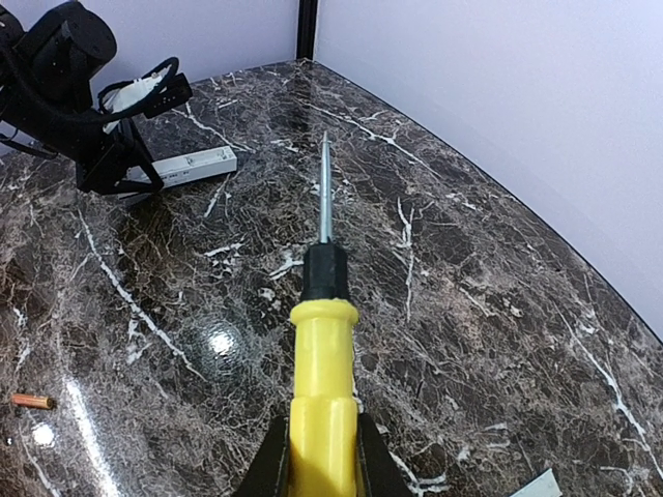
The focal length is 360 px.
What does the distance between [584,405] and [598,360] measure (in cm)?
6.3

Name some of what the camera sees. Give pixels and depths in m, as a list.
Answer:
- screwdriver (324, 352): 0.086 m

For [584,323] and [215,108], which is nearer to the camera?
[584,323]

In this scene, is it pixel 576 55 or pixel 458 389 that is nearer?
pixel 458 389

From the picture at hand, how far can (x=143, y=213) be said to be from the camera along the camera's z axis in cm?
37.4

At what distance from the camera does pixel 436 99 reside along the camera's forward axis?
538mm

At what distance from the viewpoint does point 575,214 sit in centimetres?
41.3

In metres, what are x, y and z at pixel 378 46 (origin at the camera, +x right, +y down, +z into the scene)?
(0.107, -0.381, 0.586)

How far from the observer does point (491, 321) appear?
324 millimetres

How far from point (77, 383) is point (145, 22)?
1.990 feet

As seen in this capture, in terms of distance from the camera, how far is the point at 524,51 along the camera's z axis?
375 mm

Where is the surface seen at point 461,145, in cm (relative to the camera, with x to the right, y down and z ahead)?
(23.1, -17.1, 53.8)

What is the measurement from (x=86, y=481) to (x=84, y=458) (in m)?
0.020

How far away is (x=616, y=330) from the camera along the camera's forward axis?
1.064ft

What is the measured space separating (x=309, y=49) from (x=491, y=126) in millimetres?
484

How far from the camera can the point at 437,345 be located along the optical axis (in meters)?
0.304

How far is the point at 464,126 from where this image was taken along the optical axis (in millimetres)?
518

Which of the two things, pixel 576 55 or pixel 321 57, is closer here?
pixel 576 55
